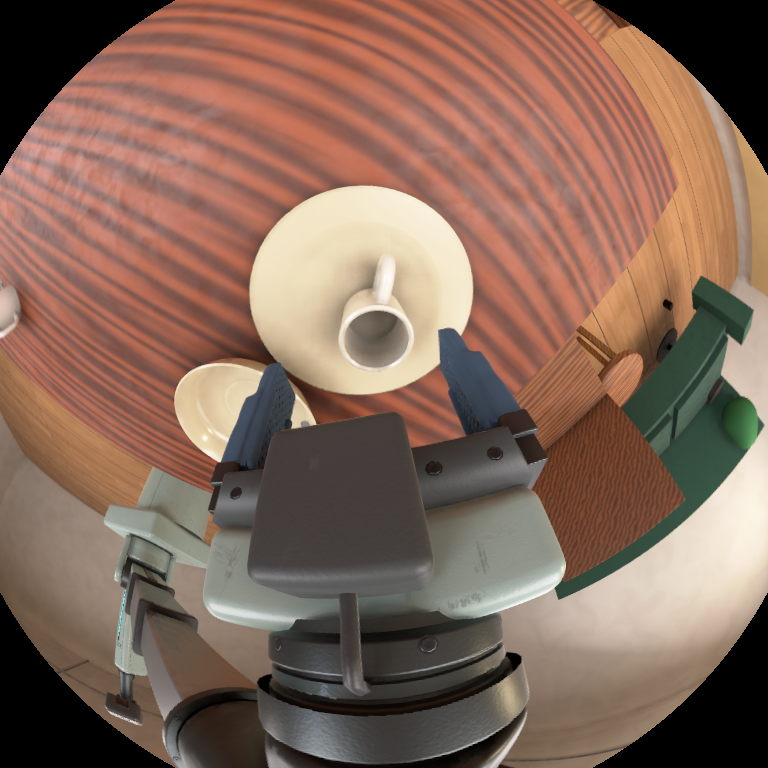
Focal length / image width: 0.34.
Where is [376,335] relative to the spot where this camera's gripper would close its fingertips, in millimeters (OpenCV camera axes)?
(6, -36, 101)

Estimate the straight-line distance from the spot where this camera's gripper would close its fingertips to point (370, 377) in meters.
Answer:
0.135

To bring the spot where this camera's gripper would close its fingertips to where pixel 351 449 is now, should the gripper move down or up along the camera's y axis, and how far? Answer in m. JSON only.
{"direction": "down", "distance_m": 0.025}

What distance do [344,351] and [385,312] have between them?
0.064 m

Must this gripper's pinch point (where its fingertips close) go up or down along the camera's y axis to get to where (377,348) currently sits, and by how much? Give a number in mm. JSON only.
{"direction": "up", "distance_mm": 21}

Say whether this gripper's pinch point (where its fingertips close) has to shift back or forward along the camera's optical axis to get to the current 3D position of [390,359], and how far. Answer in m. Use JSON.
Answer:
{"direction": "forward", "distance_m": 0.070}

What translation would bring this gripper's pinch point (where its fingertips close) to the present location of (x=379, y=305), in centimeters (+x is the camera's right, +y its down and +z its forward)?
(1.0, -4.6, 3.1)

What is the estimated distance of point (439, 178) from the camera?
0.583 feet

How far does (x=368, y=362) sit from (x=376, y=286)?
67 mm

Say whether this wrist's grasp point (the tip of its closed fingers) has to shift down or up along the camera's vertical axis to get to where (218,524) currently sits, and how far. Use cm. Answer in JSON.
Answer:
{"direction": "down", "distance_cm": 5.5}

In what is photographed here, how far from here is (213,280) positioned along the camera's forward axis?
209mm

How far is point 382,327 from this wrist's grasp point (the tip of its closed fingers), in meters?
0.106

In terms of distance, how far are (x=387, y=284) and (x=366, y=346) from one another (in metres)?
0.076

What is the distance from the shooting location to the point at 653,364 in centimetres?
145.5

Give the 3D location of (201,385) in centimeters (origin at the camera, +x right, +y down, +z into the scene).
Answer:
(-21.6, 0.2, 26.1)

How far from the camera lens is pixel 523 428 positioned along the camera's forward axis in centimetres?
8.1

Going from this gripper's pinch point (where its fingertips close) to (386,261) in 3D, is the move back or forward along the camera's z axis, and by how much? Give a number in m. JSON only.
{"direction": "forward", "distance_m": 0.023}

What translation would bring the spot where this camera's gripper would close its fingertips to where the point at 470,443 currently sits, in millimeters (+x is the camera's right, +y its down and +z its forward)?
(38, 29, -86)

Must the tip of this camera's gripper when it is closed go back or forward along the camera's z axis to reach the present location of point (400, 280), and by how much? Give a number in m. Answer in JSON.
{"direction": "forward", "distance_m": 0.074}

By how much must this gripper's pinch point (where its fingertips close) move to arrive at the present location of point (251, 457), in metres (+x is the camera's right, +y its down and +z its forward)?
(-0.040, 0.041, -0.063)
